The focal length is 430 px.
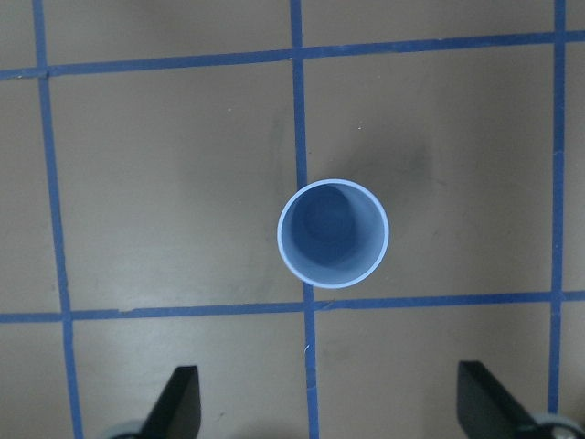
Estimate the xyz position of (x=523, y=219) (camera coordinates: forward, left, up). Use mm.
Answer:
(397, -214, 0)

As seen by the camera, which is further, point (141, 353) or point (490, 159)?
point (141, 353)

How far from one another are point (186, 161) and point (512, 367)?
37.4 centimetres

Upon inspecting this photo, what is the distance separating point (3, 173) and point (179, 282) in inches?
7.94

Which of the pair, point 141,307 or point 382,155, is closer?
point 382,155

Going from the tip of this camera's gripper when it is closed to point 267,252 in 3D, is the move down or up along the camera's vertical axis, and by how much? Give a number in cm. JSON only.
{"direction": "up", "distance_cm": 2.5}

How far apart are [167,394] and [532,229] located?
380mm

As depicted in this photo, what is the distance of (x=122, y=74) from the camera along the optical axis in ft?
1.302

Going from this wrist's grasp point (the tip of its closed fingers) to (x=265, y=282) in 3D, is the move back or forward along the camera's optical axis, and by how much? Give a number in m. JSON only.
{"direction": "forward", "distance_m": 0.255}

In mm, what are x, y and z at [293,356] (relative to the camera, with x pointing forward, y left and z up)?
(423, 1, -136)

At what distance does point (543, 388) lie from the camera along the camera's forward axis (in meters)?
0.416

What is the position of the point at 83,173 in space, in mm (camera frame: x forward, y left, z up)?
(409, 203, 45)

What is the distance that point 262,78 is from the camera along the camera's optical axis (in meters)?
0.392

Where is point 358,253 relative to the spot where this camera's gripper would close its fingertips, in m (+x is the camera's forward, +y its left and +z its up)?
(0.193, -0.042, 0.029)

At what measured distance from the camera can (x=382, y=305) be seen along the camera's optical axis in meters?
0.413

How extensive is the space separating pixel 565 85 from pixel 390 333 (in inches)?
10.97

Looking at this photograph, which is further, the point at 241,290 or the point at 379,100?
the point at 241,290

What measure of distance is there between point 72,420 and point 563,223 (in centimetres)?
52.6

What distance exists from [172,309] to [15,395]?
195 mm

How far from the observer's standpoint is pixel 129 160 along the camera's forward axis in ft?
1.332

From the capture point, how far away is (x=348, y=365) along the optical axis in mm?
421

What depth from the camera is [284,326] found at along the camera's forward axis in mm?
419

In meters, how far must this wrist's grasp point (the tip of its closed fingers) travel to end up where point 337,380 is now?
0.284

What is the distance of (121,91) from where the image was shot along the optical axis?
0.399m

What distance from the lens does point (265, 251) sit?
0.411 m
